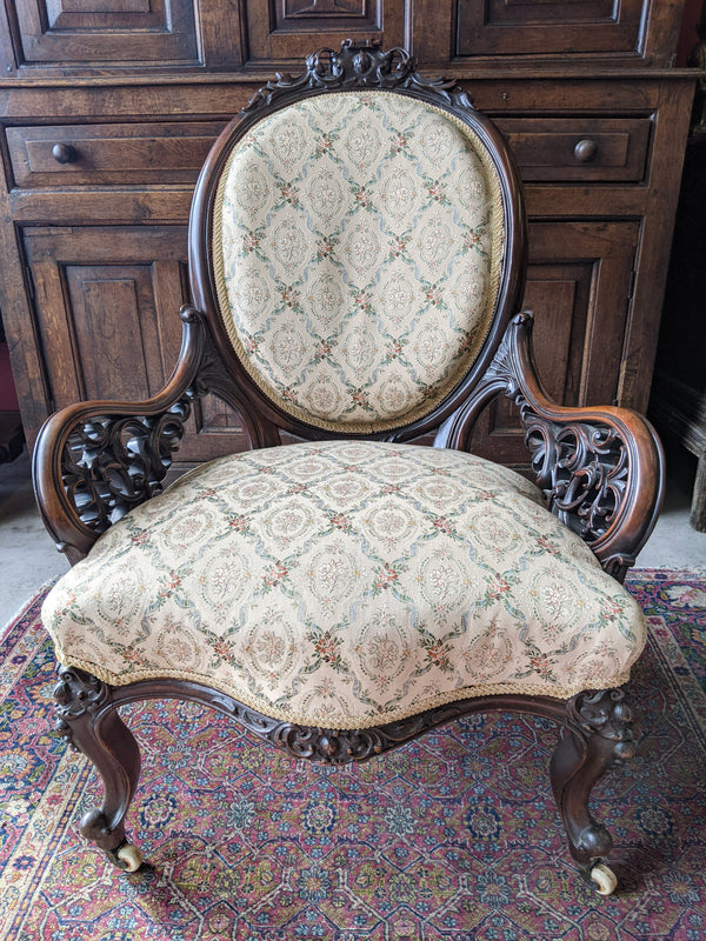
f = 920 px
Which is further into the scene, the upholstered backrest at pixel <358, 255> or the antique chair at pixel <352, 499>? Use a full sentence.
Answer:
Of the upholstered backrest at pixel <358, 255> and the antique chair at pixel <352, 499>, the one farther from the camera is the upholstered backrest.
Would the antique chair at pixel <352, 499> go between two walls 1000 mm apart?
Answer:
Yep.
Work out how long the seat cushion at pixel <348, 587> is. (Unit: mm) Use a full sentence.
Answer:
Along its longest axis, the seat cushion at pixel <348, 587> measures 607 mm.
